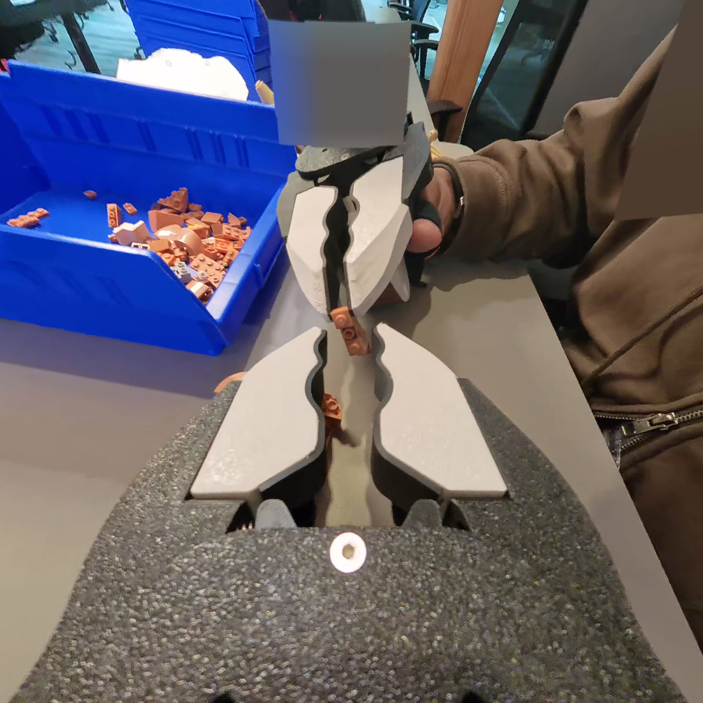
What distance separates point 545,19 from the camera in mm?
1072

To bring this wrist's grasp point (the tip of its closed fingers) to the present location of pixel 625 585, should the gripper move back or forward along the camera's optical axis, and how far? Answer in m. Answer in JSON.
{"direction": "forward", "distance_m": 0.019}

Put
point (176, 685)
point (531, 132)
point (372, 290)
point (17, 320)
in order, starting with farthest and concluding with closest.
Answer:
point (531, 132), point (17, 320), point (372, 290), point (176, 685)

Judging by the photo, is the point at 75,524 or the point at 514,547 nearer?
the point at 514,547

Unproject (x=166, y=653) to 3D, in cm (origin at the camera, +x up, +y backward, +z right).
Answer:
(-4.0, -4.0, -2.5)

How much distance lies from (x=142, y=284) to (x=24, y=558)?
0.147 metres

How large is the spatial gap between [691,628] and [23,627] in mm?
339

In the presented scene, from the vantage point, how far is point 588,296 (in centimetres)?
24.8

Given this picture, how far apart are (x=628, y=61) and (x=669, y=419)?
77.8 cm

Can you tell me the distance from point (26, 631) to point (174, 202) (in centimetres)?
33.8

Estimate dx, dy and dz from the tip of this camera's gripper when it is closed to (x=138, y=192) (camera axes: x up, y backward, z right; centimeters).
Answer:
(16.6, -18.1, -23.3)

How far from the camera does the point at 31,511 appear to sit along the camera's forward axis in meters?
0.157

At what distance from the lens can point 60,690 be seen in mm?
38

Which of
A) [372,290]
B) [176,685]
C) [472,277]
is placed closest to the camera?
[176,685]

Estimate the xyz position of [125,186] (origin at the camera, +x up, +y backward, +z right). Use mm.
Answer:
(180, -322, -246)

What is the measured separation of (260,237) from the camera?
23.1 centimetres

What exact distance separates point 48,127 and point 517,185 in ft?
1.477

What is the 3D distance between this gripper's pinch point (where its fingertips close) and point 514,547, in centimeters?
10.6

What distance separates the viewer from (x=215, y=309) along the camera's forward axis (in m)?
0.185

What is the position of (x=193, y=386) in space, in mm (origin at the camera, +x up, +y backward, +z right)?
(-24, -207, -111)

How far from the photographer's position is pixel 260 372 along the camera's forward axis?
9.7 centimetres

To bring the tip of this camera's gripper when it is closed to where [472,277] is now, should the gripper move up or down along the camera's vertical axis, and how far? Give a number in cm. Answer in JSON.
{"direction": "up", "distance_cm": 6.7}

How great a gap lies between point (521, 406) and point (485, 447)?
179 mm

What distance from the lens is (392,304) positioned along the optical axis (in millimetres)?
273

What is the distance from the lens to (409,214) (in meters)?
0.137

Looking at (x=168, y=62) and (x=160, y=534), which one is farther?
(x=168, y=62)

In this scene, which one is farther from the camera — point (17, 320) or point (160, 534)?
point (17, 320)
